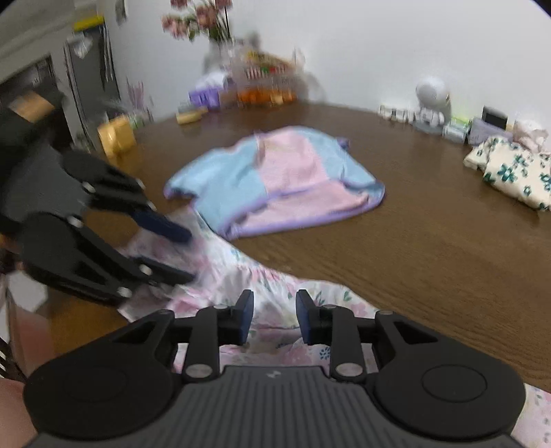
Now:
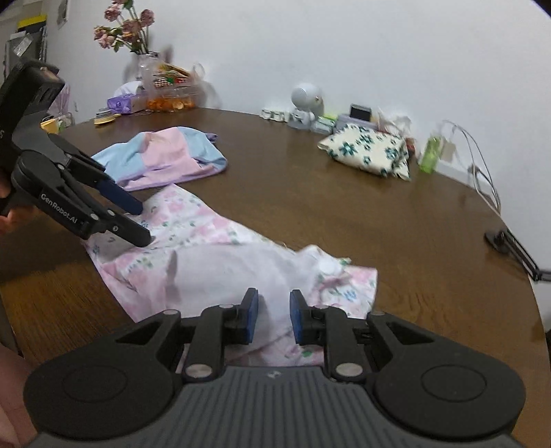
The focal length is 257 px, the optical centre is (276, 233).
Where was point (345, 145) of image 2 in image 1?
[504, 169]
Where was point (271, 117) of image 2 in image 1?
[392, 117]
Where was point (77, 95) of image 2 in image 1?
[152, 89]
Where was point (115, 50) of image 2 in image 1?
[191, 40]
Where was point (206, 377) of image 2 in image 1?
on the gripper
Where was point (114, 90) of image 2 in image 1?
[195, 81]
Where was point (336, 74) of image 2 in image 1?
[463, 69]
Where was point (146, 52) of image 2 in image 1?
[228, 39]
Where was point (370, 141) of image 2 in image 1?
[524, 164]
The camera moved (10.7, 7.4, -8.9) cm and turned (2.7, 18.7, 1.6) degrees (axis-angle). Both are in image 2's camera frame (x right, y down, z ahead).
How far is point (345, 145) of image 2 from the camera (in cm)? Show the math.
Same point in image 1: (504, 169)
Lens distortion: too large to triangulate
Estimated depth ~ 44.9 cm
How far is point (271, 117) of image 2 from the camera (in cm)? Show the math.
Same point in image 1: (392, 117)
Lens distortion: too large to triangulate
Estimated depth ~ 72.0 cm
